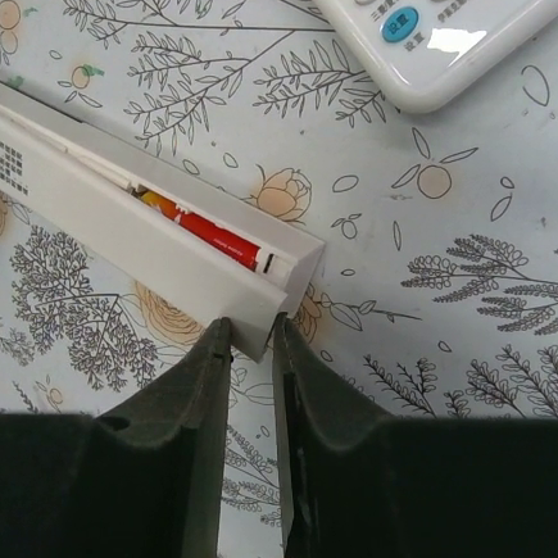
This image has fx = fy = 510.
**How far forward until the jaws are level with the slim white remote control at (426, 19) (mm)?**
About 34mm along the axis.

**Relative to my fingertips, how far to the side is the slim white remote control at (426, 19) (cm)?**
Close to 3.9cm to the right.

